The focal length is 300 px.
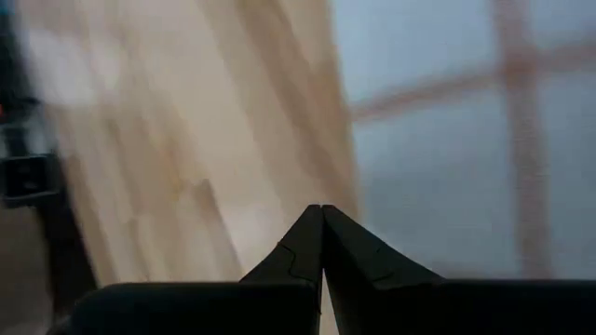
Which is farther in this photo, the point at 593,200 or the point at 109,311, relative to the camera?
the point at 593,200

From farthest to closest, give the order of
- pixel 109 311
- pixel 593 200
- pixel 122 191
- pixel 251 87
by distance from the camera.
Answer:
1. pixel 122 191
2. pixel 251 87
3. pixel 593 200
4. pixel 109 311

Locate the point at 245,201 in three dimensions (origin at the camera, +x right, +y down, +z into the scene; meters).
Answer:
(-0.028, 0.018, 0.167)

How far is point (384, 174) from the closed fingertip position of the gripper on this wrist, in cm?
3.1

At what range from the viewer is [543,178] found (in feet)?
0.29

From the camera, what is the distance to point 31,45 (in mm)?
340

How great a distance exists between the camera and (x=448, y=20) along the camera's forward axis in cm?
9.8

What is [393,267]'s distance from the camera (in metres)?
0.06

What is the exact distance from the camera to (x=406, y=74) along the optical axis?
109 millimetres

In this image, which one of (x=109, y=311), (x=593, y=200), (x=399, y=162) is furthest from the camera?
(x=399, y=162)

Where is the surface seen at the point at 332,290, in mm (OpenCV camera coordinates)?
(10, 35, 87)

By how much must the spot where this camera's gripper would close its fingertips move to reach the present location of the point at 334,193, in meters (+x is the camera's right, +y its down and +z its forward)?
(0.006, -0.008, 0.024)

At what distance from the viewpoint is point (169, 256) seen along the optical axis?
0.738ft

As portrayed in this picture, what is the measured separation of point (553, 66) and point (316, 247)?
0.09 m

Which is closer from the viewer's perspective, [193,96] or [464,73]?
[464,73]

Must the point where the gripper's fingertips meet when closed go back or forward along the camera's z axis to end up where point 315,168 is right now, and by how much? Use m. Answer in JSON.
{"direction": "forward", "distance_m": 0.028}

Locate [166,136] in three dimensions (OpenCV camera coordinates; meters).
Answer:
(-0.089, -0.022, 0.205)

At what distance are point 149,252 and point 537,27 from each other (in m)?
0.27

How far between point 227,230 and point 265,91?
8.5 centimetres

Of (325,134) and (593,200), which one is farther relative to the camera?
(325,134)

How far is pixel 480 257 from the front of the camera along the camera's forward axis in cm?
10.3

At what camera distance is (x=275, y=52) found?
0.464 ft

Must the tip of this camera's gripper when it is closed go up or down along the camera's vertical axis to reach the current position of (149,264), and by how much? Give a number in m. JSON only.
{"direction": "down", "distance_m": 0.060}

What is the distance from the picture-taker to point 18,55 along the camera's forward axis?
369 mm

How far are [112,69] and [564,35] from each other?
0.27 meters
